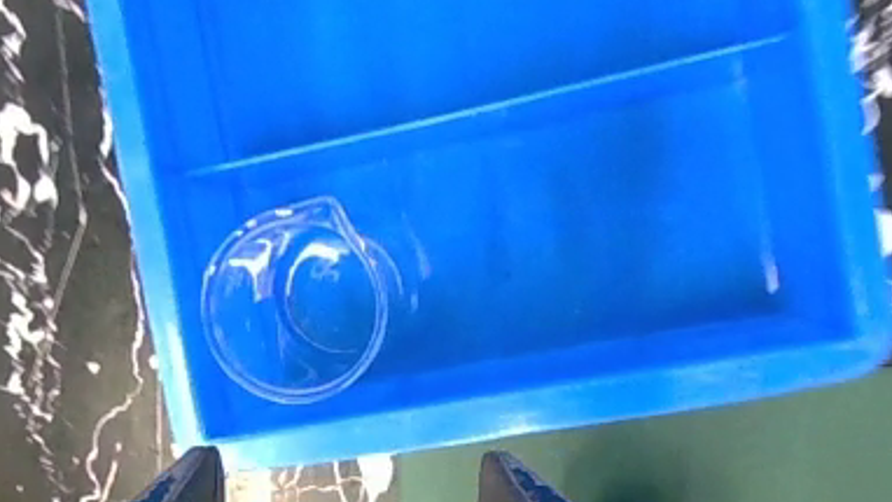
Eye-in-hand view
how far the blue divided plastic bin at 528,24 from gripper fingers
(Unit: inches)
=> 8.7
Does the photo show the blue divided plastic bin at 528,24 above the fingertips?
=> yes
